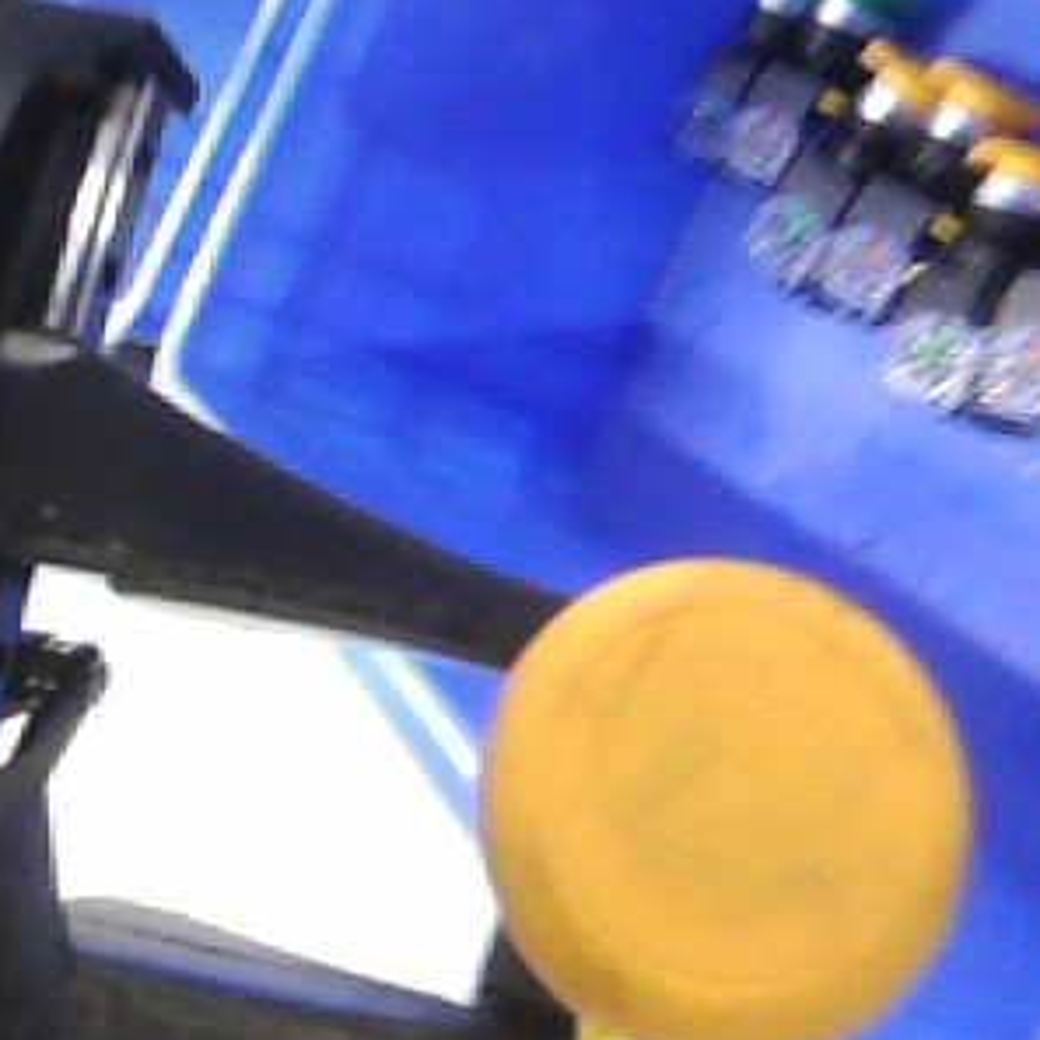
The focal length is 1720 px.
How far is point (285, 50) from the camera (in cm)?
58.5
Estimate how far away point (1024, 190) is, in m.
0.46
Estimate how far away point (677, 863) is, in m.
0.12
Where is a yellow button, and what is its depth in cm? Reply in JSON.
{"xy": [726, 789], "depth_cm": 11.6}
